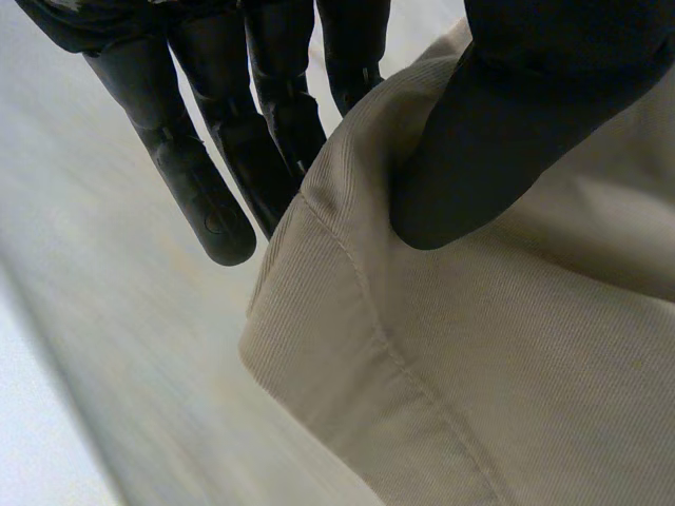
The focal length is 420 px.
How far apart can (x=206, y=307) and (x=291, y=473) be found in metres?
0.243

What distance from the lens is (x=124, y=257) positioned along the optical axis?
0.607m

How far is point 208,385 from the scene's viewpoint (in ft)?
1.789

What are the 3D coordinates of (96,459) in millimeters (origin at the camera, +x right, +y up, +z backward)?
(-321, -269, -544)

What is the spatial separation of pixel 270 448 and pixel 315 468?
0.203 ft

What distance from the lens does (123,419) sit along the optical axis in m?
0.551

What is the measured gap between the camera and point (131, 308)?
23.08 inches

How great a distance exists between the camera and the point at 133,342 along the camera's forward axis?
0.573 metres

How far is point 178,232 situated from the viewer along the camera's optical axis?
60.3 cm

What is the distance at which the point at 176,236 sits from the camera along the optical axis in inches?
23.72

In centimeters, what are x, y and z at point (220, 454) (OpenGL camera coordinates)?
(-14.9, -25.2, -52.2)

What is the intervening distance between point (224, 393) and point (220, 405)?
1.5 centimetres

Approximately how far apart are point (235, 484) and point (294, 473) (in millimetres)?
76

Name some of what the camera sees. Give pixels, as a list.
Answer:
- shorts (443,359)

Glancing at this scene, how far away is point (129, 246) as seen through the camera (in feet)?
2.000
